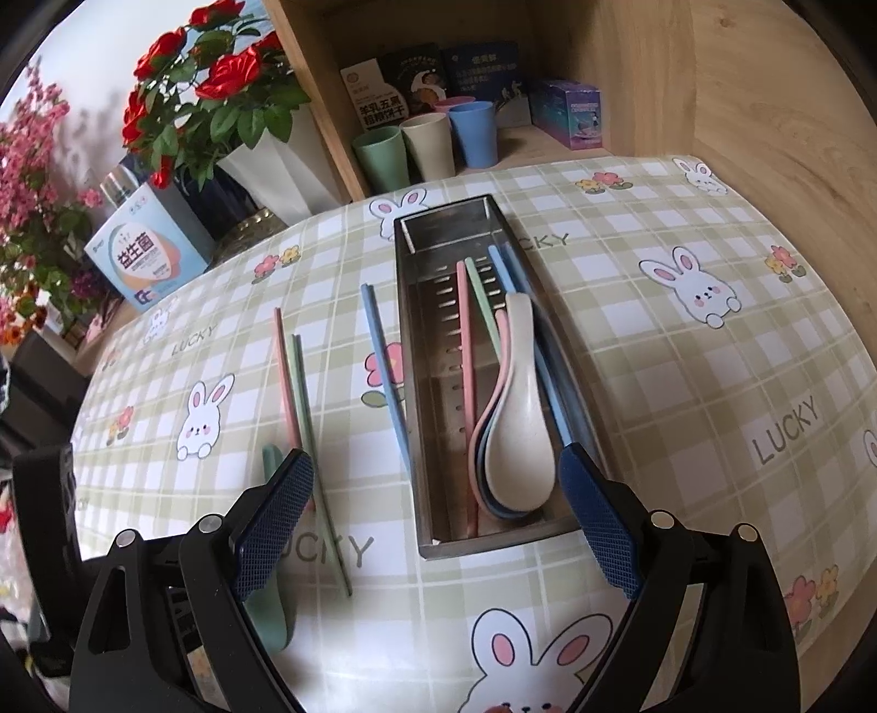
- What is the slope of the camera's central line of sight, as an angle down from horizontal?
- 51 degrees
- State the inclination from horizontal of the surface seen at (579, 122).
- 90 degrees
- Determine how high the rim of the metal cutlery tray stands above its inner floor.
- 1.5 in
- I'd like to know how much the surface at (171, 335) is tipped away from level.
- 0 degrees
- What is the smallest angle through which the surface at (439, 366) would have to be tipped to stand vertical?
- 87 degrees
